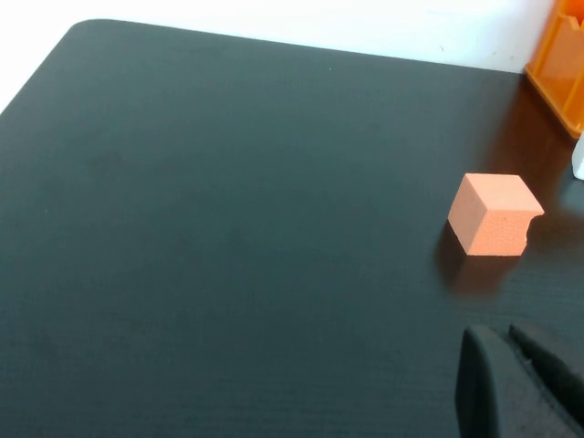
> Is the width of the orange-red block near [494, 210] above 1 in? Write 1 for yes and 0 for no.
1
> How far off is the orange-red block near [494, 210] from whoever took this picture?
Close to 12.6 in.
